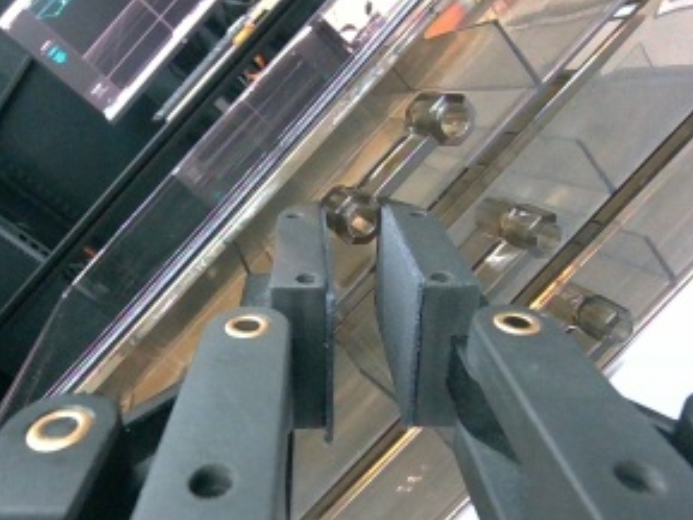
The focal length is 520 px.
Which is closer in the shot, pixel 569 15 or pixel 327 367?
pixel 327 367

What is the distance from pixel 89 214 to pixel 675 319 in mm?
1064

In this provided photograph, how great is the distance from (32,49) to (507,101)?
5.000 ft

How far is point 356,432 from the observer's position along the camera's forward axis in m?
0.12

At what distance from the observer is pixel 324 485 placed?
12.7 cm

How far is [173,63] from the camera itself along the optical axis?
151.0cm

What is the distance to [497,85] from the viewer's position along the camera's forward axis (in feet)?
0.36

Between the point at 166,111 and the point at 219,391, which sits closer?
the point at 219,391

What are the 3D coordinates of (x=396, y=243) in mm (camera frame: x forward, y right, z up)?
(90, 8, 3)

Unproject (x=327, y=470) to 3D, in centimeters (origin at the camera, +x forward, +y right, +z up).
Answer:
(12.6, -0.5, -5.2)

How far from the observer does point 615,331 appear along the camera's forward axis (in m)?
0.12

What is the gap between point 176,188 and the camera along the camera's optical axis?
228mm

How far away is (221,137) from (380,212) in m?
0.16

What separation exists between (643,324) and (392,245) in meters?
0.09

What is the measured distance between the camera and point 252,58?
1066 mm

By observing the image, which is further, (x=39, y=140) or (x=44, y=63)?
(x=39, y=140)

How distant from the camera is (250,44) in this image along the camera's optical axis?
1051mm

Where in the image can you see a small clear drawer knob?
(351, 212)
